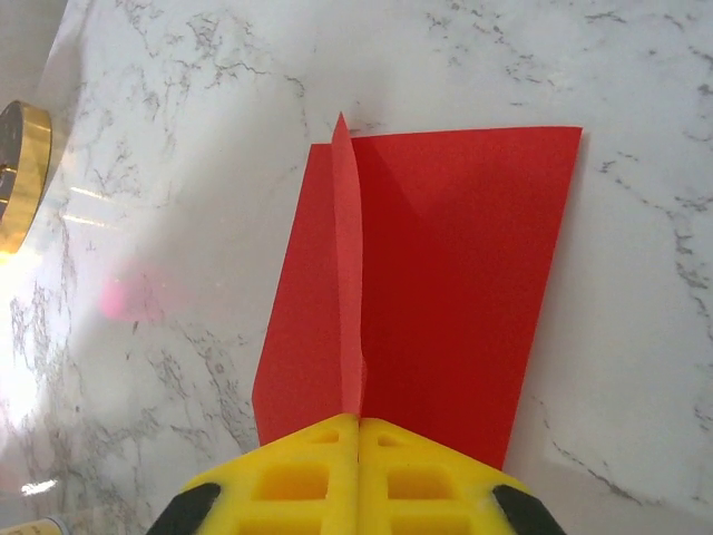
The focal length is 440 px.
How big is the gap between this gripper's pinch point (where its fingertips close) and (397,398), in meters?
0.03

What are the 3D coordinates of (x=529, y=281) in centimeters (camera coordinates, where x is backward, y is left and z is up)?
(-10.9, -4.3, -0.3)

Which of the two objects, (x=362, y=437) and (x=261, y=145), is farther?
(x=261, y=145)

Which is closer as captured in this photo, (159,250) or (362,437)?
(362,437)

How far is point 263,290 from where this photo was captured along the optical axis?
173 mm

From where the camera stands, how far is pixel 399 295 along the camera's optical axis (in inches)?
5.13

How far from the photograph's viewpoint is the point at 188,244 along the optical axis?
0.21m

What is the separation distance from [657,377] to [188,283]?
184 mm

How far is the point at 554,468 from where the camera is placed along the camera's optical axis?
0.10 meters

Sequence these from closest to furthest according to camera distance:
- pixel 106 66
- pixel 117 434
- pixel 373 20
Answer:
pixel 373 20 → pixel 117 434 → pixel 106 66

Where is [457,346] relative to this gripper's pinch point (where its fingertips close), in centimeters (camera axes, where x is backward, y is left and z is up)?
(-2.4, -2.6, 1.6)

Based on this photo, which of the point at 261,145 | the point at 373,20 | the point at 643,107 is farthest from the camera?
the point at 261,145

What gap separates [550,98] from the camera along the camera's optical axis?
0.12 meters

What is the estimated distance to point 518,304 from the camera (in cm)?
10.9

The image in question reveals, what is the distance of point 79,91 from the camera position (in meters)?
0.36

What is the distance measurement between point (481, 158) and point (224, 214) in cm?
12.1

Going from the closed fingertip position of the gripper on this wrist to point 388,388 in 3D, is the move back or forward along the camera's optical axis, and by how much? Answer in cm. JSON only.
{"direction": "forward", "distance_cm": 3.4}

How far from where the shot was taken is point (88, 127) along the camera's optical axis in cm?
33.0

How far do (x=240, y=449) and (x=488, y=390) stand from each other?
102 millimetres

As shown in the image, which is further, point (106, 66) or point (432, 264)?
point (106, 66)

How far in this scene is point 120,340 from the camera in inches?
9.37

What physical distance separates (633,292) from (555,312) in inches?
0.67

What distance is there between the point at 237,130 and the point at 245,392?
4.65 inches

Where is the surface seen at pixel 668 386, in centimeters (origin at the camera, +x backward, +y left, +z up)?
(-8.9, -6.4, -2.4)

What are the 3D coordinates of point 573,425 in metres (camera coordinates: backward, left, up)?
(-0.098, -0.049, -0.035)

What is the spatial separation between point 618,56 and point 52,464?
1.117 feet

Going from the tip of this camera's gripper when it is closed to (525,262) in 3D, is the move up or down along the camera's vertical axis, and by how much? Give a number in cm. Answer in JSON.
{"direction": "up", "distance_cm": 3.8}
